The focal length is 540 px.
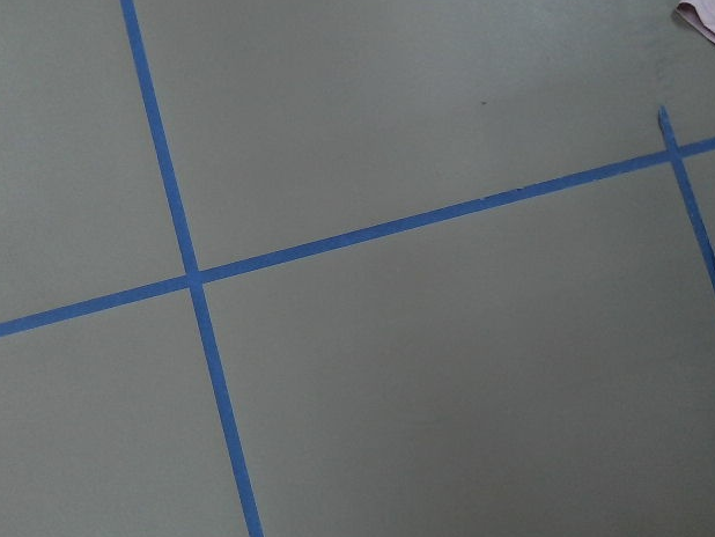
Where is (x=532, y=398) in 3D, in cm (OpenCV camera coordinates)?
(13.7, 10.2, 42.0)

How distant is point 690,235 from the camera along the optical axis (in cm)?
43.9

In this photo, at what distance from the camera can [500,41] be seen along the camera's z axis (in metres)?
0.450

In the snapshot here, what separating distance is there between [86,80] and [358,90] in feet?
0.710

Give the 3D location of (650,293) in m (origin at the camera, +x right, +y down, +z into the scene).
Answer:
(0.237, 0.020, 0.433)

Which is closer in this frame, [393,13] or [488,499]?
[488,499]

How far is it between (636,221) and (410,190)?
0.188 metres

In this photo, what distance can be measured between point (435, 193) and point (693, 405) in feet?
0.873

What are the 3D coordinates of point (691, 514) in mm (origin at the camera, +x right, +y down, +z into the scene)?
(262, 193, 416)

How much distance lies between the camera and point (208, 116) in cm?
43.2

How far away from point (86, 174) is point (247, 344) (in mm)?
183

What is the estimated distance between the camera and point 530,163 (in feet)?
1.443

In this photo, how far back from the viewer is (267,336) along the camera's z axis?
1.366ft

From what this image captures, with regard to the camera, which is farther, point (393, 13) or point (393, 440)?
point (393, 13)

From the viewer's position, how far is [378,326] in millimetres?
421

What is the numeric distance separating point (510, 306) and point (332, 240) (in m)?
0.151

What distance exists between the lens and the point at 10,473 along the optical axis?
0.397m

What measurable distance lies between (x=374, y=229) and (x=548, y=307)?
0.152m

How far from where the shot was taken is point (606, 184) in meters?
0.441

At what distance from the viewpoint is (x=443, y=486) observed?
0.410 m

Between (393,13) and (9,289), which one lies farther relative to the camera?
(393,13)
